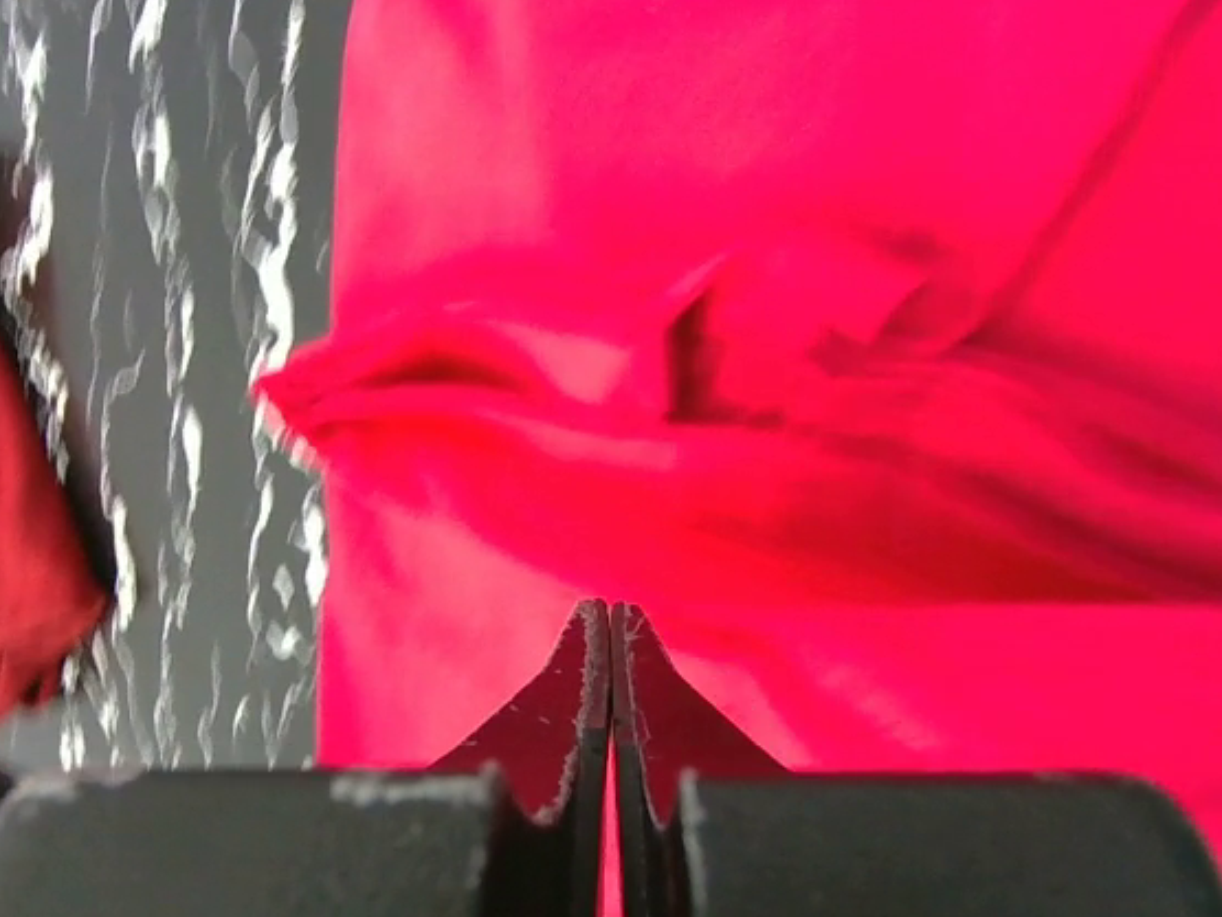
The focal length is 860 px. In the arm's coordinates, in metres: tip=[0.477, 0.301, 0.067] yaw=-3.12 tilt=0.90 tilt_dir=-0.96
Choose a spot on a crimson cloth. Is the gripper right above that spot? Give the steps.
Crimson cloth: pixel (3, 588)
Spot straight below the gripper: (723, 573)
Gap right in the image ≈ -0.336 m
Gap up in the image ≈ -0.047 m
Image right, in the arm's axes = (cos(yaw), sin(yaw)) = (cos(-3.12), sin(-3.12)) = (-1.000, -0.022)
Image up, in the arm's axes = (-sin(yaw), cos(yaw)) = (0.022, -1.000)
Move = gap right × image right + gap up × image up = -0.336 × (-1.000, -0.022) + (-0.047) × (0.022, -1.000) = (0.335, 0.054) m
New position = tip + move = (0.477, 0.301) + (0.335, 0.054) = (0.812, 0.355) m
Distance to move = √(0.335² + 0.054²) = 0.339 m
Lined up (within 0.02 m)? 0.339 ≥ 0.02, so no
